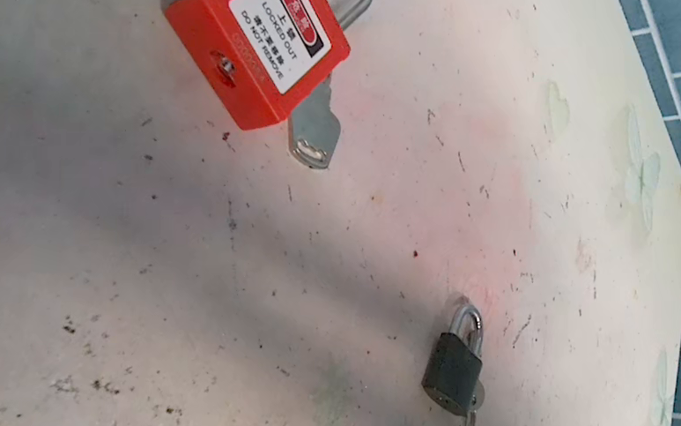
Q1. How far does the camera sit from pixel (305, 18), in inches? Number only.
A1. 8.5

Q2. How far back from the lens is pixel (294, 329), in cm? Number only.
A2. 22.6

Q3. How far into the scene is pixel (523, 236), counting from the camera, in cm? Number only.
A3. 35.3

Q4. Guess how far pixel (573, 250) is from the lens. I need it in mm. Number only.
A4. 405

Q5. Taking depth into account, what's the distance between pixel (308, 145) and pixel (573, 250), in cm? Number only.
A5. 24.8

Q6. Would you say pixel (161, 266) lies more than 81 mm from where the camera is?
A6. Yes.

